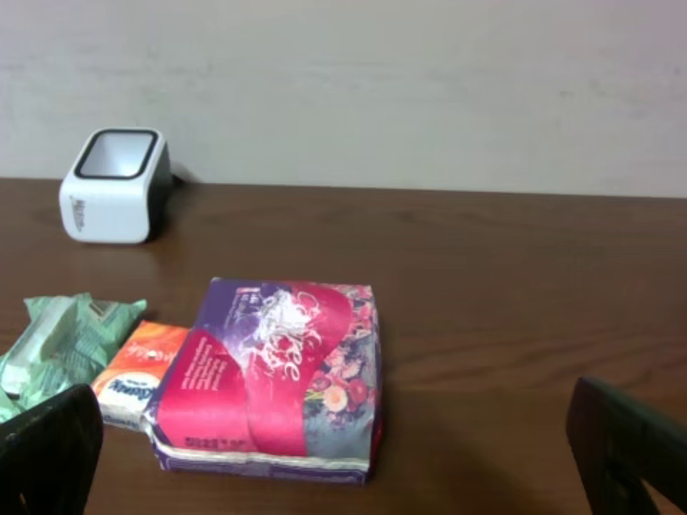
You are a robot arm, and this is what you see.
Let me know the depth of the spot at pixel column 7, row 173. Measure in centimeters. A rough figure will do. Tell me briefly. Close to 58 cm.
the scanner seen at column 113, row 182 vs the spot at pixel column 325, row 42, which is further away
Answer in a sentence. The spot at pixel column 325, row 42 is deeper.
Camera distance of the spot at pixel column 553, row 66? Measure in centimeters. A rough figure will do. Tell me briefly. Maybe 52 cm.
how far away is the spot at pixel column 485, row 282 from the camera in this shot
Measure in centimeters. A rough figure will do. Tell me briefly. Depth: 42 cm.
Please report the distance between the lens and the spot at pixel column 223, row 75. Measure in centimeters. A rough figure will do. Tell me briefly. Somewhere near 52 cm.
